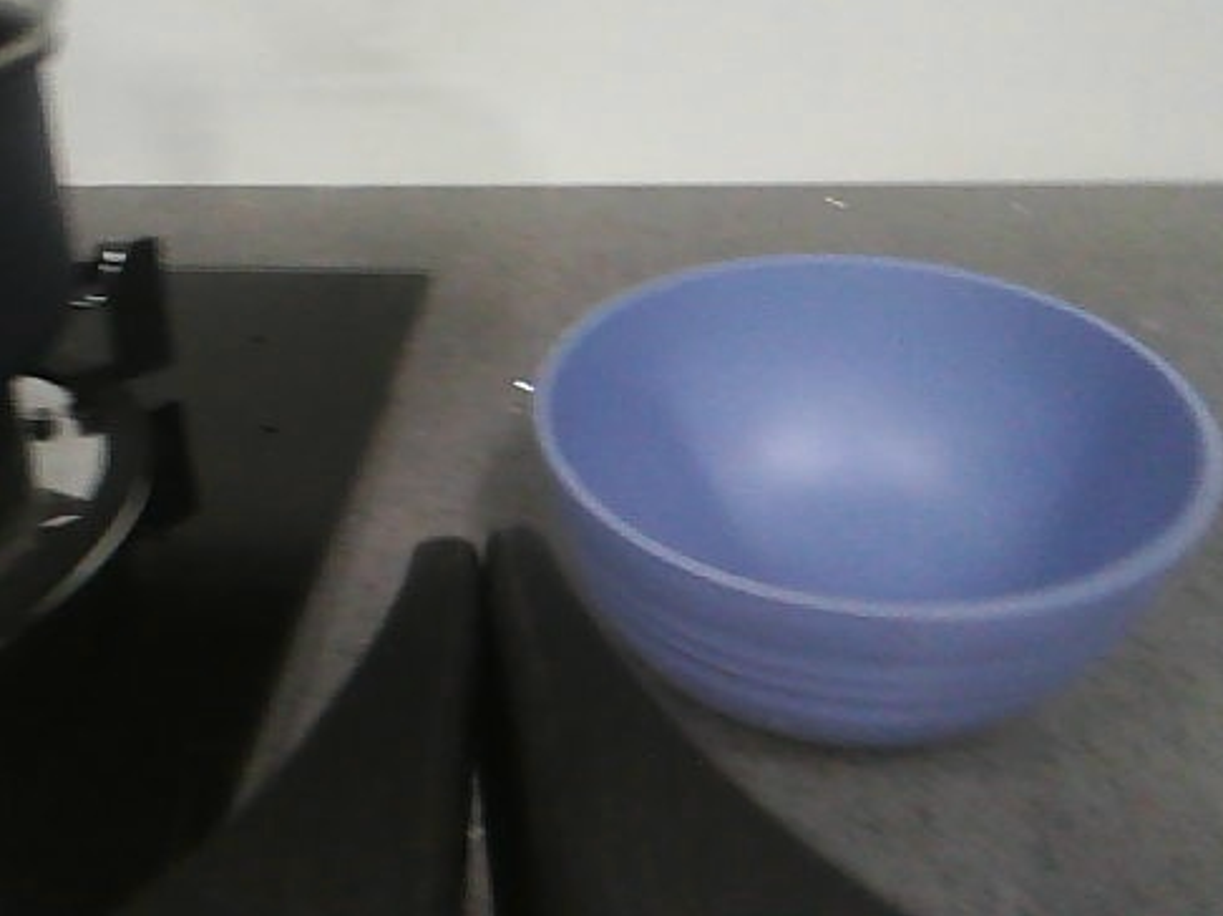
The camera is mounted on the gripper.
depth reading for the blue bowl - 34.6 centimeters
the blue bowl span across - 12.9 centimeters
